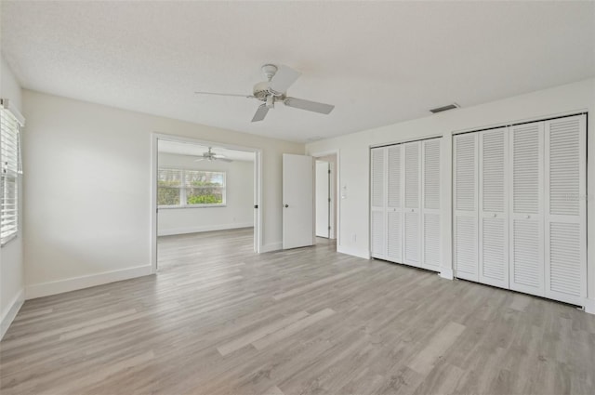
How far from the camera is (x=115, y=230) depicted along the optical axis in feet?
11.1

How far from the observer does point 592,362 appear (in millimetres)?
1756

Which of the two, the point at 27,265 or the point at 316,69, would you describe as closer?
the point at 316,69

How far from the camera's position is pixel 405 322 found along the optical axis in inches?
91.7

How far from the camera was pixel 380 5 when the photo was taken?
153cm

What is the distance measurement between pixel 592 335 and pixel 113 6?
4.41m

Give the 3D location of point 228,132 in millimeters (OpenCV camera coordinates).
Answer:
(-1277, -1200, 4508)

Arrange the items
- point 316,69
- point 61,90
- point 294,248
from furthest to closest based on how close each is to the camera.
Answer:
point 294,248 → point 61,90 → point 316,69

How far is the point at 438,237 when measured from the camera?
3666mm

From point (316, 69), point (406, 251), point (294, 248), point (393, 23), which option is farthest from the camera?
point (294, 248)

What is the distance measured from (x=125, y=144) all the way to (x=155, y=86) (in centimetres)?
122

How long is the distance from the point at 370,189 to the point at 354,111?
1552mm

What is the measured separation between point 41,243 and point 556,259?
590 centimetres

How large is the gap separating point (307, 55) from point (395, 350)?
2504 millimetres

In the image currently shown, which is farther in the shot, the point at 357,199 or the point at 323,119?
the point at 357,199

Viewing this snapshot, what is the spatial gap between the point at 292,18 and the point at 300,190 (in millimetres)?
3925

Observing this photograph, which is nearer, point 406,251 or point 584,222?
point 584,222

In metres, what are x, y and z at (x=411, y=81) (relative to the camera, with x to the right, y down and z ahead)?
(1.19, -1.21, 2.55)

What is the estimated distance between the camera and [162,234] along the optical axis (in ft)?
22.7

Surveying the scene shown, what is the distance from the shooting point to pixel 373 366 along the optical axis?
68.2 inches

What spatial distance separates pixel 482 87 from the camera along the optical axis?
270 centimetres

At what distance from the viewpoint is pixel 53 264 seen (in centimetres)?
295

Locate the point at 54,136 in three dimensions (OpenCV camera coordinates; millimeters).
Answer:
(-2932, -740, 2949)
